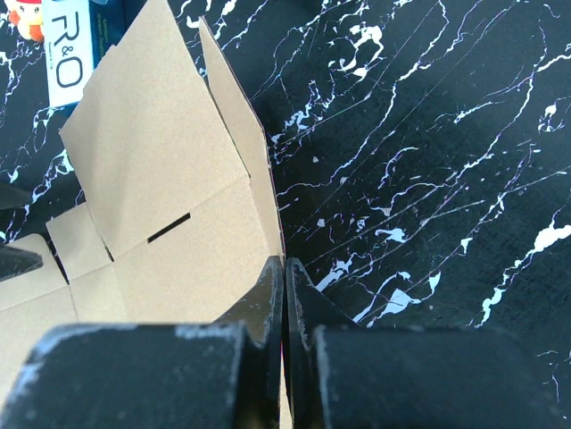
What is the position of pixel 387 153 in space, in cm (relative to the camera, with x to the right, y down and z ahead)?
(7.3, -4.8, 25.7)

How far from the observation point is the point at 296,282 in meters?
0.110

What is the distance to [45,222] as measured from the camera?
33.1cm

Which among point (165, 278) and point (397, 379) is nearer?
point (397, 379)

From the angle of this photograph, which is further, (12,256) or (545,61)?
(12,256)

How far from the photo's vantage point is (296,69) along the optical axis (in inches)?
10.84

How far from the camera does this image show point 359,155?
26.2cm

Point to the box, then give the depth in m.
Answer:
[153,197], 0.265 m

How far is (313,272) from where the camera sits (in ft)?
0.877

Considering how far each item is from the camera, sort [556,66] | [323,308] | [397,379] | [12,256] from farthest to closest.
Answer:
[12,256] > [556,66] > [323,308] > [397,379]

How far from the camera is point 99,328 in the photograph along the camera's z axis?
0.112 feet

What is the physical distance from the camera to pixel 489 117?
24.1cm

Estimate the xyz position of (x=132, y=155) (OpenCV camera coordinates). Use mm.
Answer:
(-118, -47, 262)

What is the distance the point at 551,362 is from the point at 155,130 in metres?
0.311

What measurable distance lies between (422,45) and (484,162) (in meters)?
0.096

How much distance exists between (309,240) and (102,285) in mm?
189

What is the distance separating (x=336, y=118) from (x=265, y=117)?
5.7 centimetres

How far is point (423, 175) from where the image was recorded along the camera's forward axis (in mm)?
250
